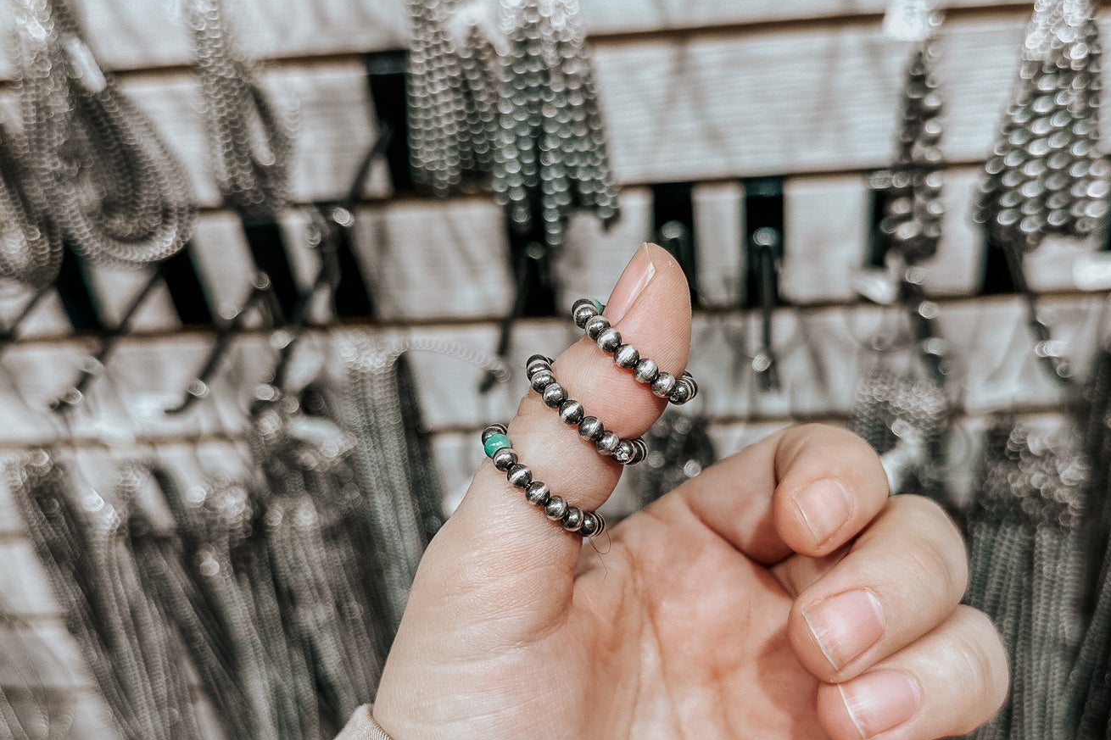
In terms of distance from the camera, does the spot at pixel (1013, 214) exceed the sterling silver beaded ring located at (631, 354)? Yes
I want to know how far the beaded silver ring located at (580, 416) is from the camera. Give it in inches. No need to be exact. 8 inches
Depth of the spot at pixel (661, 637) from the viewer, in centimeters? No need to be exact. 27 centimeters
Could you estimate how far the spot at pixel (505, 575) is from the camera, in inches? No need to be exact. 9 inches
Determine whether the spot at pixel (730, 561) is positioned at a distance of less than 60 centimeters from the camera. Yes
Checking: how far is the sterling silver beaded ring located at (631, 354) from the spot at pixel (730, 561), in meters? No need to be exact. 0.08 meters
